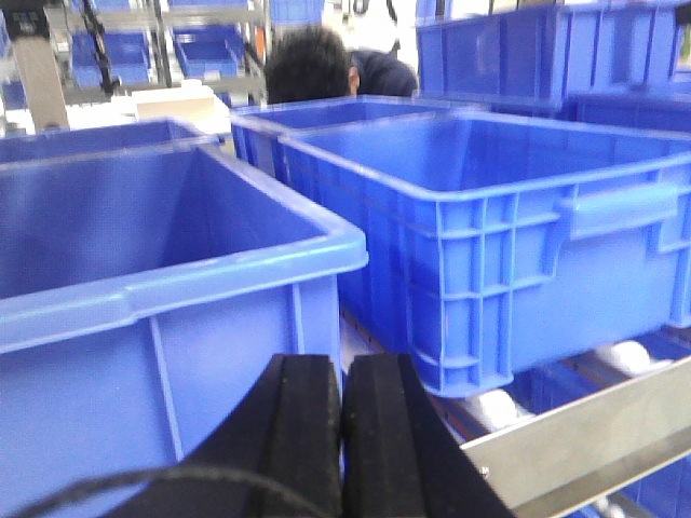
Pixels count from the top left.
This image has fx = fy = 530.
camera-to-spot at (519, 439) distance: 381 millimeters
nearer of the spot at (488, 162) and the spot at (594, 418): the spot at (594, 418)
camera depth of the spot at (257, 474): 73 millimeters
the spot at (407, 180) range from camera: 769 millimeters
camera depth of the spot at (557, 230): 399 millimeters
3D dist the spot at (519, 439) to the spot at (435, 360): 78 millimeters
dist the spot at (557, 230) to the spot at (407, 180): 382 millimeters
